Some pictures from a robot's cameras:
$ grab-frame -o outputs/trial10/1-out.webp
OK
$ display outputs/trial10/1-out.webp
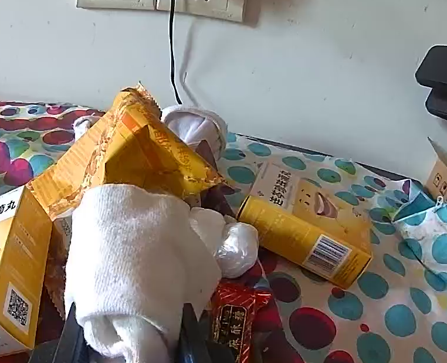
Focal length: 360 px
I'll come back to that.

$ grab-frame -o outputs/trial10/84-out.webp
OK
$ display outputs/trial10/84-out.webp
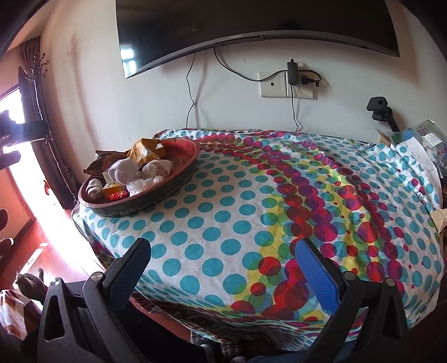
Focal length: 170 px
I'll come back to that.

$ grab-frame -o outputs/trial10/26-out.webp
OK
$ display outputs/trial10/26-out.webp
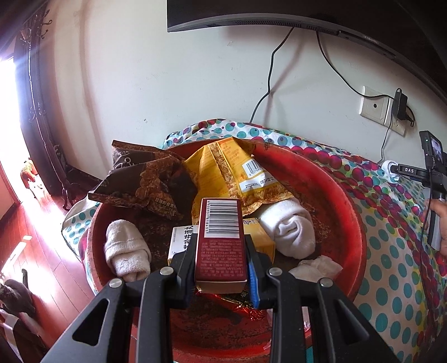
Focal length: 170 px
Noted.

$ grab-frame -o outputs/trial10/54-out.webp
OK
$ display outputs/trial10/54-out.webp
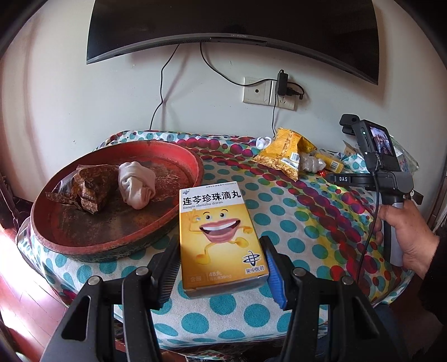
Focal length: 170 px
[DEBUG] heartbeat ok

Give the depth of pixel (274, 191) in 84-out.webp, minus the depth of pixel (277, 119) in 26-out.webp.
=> -0.156 m
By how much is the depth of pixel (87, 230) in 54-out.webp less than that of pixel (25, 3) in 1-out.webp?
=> 0.137 m
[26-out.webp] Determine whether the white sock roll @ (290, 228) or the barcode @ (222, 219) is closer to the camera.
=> the barcode
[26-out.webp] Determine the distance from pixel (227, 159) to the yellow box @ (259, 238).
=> roughly 0.106 m
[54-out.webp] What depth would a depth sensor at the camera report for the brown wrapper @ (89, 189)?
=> roughly 0.186 m
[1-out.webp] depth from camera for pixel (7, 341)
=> roughly 0.113 m
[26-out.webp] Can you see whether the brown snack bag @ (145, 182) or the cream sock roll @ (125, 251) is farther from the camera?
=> the brown snack bag
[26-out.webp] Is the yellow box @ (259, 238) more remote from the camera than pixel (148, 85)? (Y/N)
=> N
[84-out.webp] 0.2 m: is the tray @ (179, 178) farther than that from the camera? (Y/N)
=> Y
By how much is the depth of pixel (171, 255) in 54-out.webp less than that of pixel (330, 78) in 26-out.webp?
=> 0.206 m
